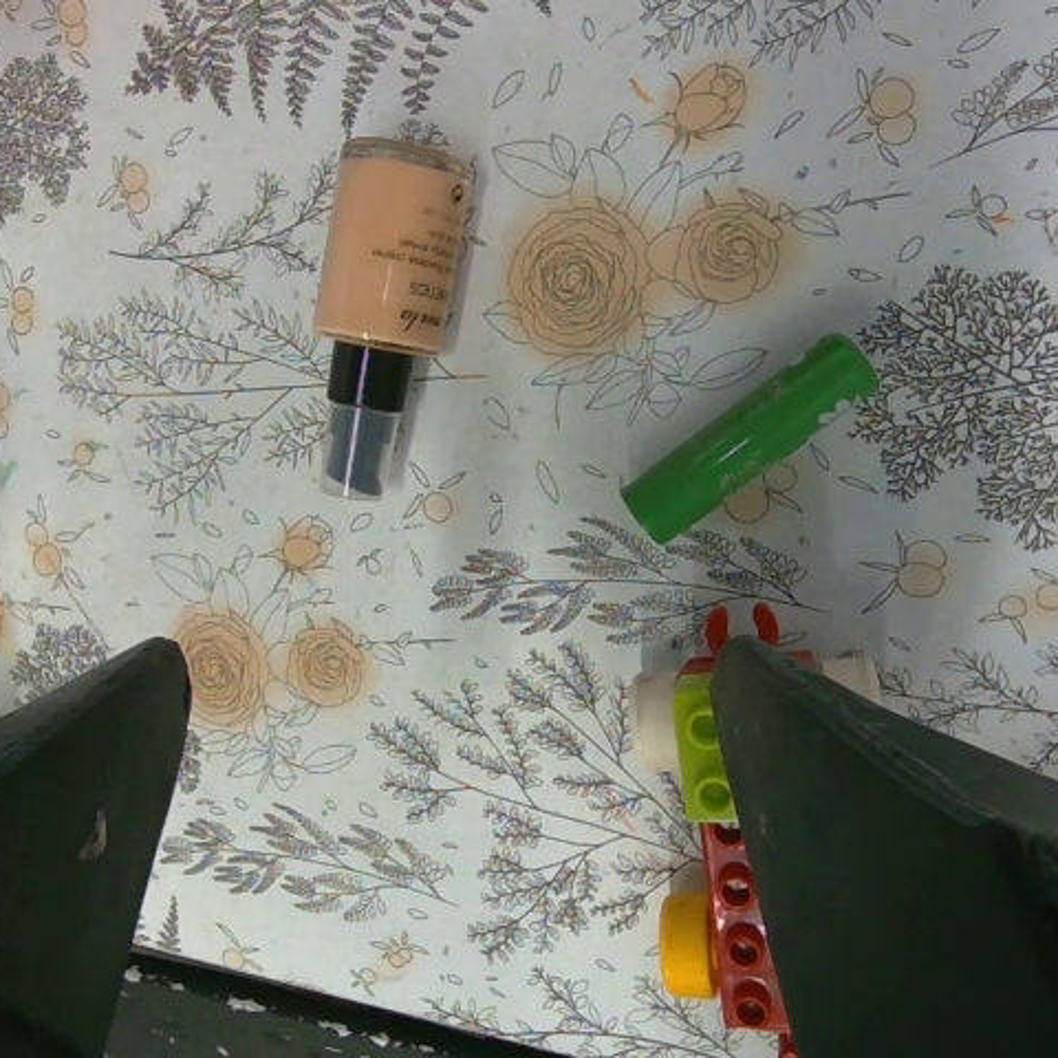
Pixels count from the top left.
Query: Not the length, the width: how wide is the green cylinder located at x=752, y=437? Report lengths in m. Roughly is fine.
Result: ~0.02m.
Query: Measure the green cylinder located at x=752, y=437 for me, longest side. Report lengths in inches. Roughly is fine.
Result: ~3in.
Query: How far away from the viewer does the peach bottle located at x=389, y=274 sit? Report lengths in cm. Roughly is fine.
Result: ~25cm.
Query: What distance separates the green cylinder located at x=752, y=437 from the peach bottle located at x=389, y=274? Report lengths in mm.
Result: ~103mm.
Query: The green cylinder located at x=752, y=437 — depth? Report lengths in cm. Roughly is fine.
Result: ~24cm.
